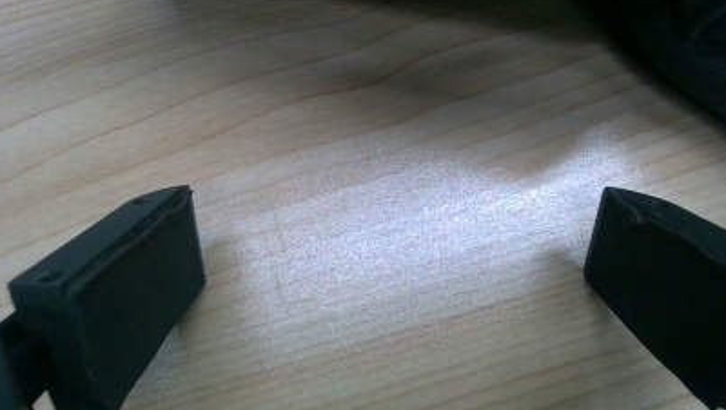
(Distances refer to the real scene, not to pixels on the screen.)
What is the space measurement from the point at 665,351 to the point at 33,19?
190 mm

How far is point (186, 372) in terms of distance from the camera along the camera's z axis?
9.0 cm

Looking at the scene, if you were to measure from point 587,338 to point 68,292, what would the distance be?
103mm

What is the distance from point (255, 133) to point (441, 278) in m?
0.066

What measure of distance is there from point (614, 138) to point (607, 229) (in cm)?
5.1

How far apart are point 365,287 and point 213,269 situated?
3.8cm

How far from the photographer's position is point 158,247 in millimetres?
71

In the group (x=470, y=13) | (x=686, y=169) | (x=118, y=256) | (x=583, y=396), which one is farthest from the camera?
(x=470, y=13)

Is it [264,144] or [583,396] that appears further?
[264,144]

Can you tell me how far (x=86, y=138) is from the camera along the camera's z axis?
0.369 feet

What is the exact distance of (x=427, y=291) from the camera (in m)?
0.097

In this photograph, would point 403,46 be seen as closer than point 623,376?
No

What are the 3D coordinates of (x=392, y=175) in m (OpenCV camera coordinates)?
(0.008, -0.008, 0.108)

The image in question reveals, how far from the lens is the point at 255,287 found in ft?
0.318

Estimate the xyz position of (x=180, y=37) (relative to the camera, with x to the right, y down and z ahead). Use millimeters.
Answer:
(-59, -54, 127)

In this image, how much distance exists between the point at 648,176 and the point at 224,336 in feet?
0.394

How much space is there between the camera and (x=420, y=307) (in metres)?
0.095

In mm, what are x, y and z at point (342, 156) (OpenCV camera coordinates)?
(-6, -13, 110)

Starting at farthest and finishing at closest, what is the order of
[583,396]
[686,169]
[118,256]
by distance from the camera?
[686,169] → [583,396] → [118,256]

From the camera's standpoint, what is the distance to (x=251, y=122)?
0.115 metres

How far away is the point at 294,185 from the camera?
10.7cm

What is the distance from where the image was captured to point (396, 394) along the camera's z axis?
0.288 feet

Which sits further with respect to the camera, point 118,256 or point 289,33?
point 289,33
